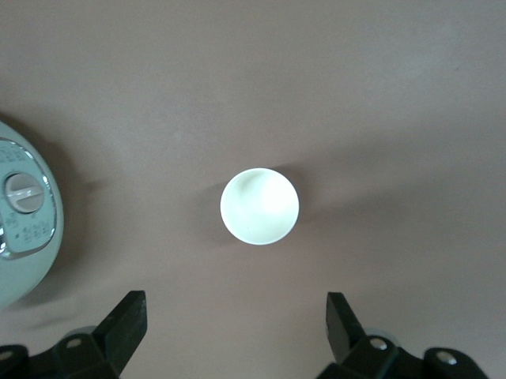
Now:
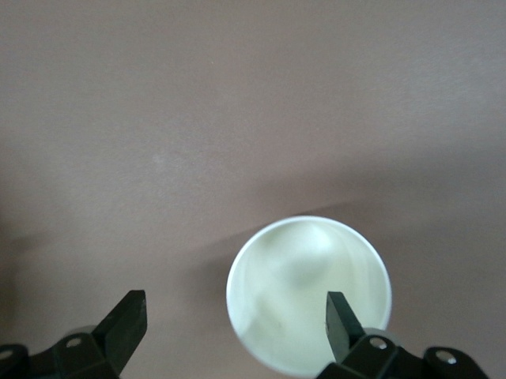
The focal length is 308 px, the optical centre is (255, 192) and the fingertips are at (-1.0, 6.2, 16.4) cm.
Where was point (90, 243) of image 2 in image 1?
[134, 186]
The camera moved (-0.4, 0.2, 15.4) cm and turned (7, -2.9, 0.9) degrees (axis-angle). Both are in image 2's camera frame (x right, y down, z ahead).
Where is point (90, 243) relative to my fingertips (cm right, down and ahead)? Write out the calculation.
In image 1: (134, 186)
Lens distortion: small
With the camera's turn undone = (134, 186) rotated by (-7, 2.9, -0.9) degrees = (151, 225)
Disparity in x = 151 - 90 = 61 px
Pixels from centre = 151 - 255 = -104 px
Depth = (focal length * move right - pixels from centre * move ahead) / disparity = (308 * (-0.4) - (-104) * 15.4) / 61 = (-123.2 - (-1601.6)) / 61 = 1478.4 / 61 = 24.2 cm
Right of the camera: about -13.1 cm
Down from the camera: about 4.0 cm
Offset = (right, down, depth) - fingertips = (-13.1, 4.0, 24.2) - (-1.0, 6.2, 16.4) = (-12.1, -2.2, 7.8) cm
Between the fingers? no
